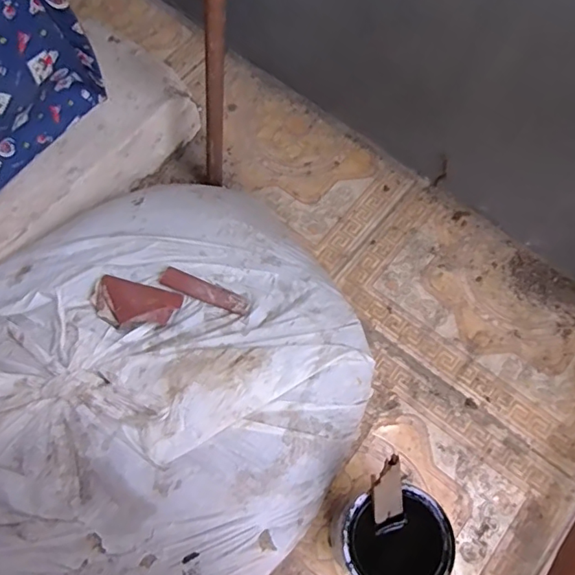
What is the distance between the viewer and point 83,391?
513 millimetres

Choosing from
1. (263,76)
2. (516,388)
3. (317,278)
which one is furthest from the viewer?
(263,76)

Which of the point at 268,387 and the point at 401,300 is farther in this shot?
the point at 401,300

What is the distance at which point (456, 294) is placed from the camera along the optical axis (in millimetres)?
695

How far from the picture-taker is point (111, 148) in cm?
66.1

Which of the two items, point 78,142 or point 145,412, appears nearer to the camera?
point 145,412

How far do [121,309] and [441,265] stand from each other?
42.9 centimetres

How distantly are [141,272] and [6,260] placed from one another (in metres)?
0.17

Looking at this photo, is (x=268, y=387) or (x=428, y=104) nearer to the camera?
(x=268, y=387)

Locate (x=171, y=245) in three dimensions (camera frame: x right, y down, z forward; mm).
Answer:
(-133, -47, 586)

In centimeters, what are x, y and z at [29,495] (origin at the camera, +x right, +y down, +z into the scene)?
(-25.6, 20.7, 48.7)

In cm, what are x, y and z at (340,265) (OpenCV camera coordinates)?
(7.2, -2.9, 70.8)

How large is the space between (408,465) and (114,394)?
353 millimetres

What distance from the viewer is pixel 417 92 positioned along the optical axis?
661 mm

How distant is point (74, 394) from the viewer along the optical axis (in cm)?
51.4

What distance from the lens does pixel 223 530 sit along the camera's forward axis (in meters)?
0.49

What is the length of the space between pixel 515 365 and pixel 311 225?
331 mm

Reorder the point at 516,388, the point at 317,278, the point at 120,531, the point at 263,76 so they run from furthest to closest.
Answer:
the point at 263,76, the point at 516,388, the point at 317,278, the point at 120,531

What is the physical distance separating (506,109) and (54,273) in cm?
53.1

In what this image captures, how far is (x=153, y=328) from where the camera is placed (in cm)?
54.8

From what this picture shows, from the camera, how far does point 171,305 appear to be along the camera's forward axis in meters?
0.55

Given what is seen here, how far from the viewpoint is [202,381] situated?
0.51 metres

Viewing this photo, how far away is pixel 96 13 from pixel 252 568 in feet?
2.91
